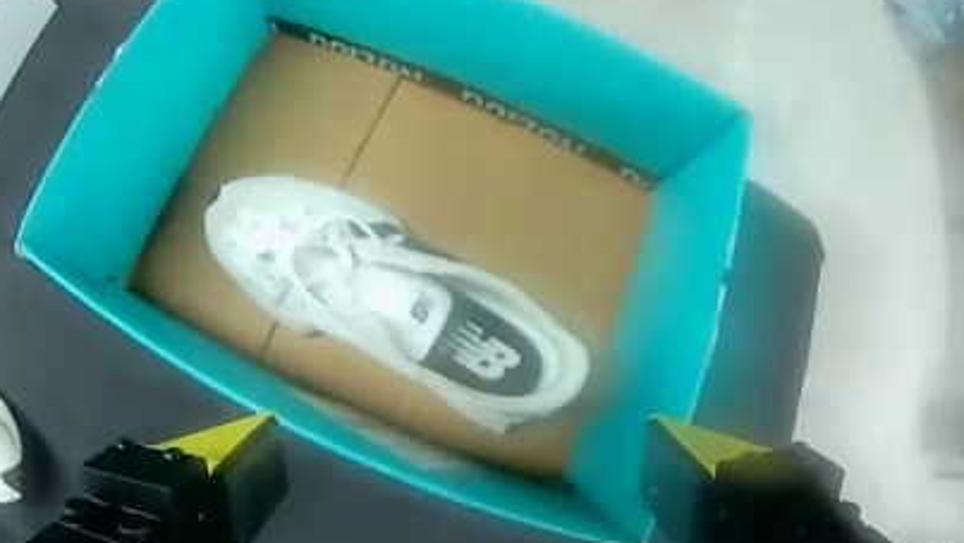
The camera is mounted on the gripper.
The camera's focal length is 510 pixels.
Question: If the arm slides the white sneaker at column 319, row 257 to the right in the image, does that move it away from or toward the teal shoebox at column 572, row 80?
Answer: toward

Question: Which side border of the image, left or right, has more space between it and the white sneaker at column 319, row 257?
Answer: right

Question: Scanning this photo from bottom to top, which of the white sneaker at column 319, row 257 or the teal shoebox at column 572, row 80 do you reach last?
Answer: the teal shoebox

